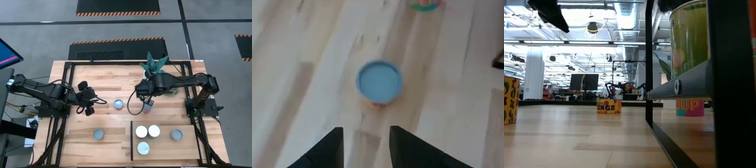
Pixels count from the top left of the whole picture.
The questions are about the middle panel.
The blue-topped can located at (379, 81) measures 6.3 cm across.
The camera's distance to the blue-topped can located at (379, 81) comes out to 31.0 cm.
